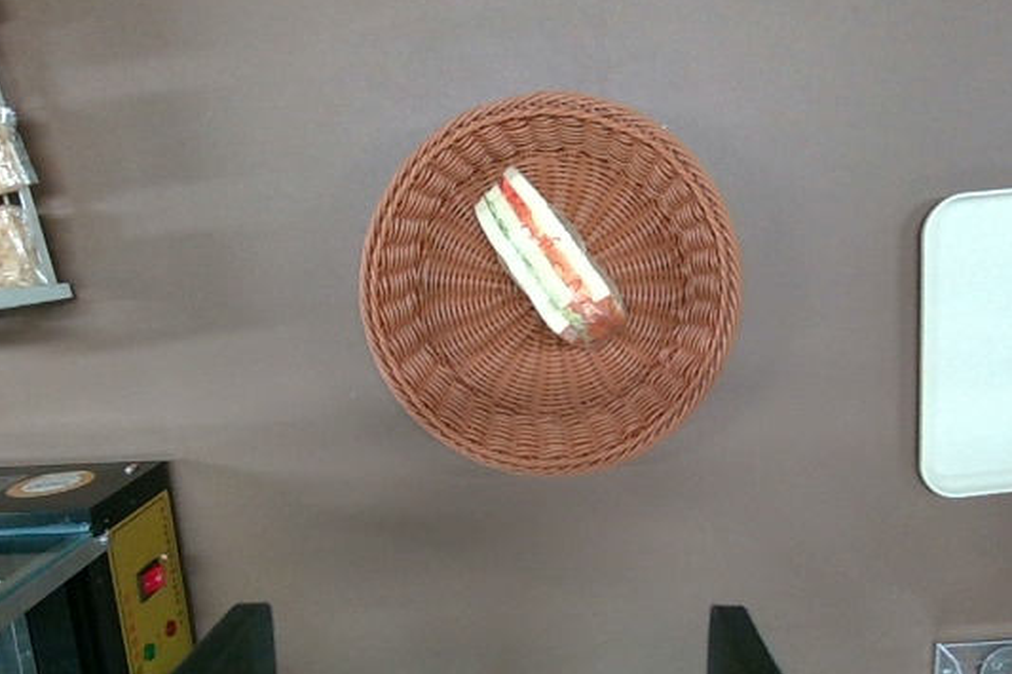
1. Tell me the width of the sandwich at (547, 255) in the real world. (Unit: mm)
53 mm.
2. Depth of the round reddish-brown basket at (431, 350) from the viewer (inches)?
24.3 in.
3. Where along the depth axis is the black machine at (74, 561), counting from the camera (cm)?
50.7 cm.
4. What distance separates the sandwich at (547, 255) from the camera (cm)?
51.0 cm.
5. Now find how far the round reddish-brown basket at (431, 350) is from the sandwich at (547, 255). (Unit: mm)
157 mm.
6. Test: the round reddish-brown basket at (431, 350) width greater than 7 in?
Yes.
